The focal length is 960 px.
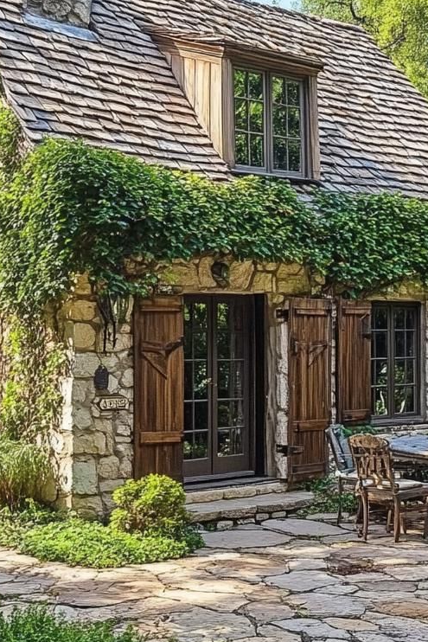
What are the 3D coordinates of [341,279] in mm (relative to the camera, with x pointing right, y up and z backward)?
(1518, 494, -11498)

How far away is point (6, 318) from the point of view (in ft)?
33.7

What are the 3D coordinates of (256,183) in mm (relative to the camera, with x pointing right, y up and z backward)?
(469, 1520, -10613)

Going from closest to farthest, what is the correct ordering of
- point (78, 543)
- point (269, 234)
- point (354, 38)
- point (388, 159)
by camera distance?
point (78, 543)
point (269, 234)
point (388, 159)
point (354, 38)

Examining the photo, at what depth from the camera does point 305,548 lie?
8.83 metres

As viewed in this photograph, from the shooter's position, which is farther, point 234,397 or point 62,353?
point 234,397

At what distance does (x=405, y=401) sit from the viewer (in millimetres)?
12743

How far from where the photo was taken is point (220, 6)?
45.6 ft

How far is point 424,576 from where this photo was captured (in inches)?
302

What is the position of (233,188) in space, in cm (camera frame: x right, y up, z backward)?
(20, 143, -1032)

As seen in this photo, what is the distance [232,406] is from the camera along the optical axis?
11166 mm

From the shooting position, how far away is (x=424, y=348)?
12.7 meters

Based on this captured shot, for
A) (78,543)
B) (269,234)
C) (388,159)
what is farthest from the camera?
(388,159)

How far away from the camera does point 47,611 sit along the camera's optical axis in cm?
650

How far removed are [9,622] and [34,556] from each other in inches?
129

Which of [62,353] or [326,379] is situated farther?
[326,379]

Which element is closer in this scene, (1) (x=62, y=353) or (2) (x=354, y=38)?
(1) (x=62, y=353)

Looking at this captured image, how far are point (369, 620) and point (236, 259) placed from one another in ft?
15.9

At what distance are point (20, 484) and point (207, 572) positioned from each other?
96.6 inches

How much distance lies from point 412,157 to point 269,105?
339cm

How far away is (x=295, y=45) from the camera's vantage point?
14.1 meters

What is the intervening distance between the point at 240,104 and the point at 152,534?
5.31 metres

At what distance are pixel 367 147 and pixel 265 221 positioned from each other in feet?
12.3
